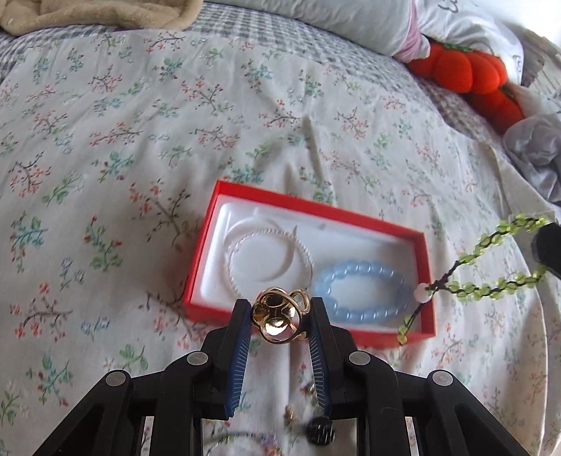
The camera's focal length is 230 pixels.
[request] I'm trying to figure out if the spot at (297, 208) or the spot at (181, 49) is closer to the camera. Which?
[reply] The spot at (297, 208), by the look of it.
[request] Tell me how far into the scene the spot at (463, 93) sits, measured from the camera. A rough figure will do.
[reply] The spot at (463, 93) sits about 24 inches away.
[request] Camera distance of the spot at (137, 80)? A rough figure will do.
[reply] Roughly 12 inches from the viewpoint.
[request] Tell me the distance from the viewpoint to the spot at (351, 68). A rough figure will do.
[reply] Looks like 17 inches.
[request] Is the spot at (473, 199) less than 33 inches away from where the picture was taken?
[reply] yes
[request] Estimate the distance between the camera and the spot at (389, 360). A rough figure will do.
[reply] 8 inches or so.
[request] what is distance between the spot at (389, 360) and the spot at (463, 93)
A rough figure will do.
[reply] approx 32 inches
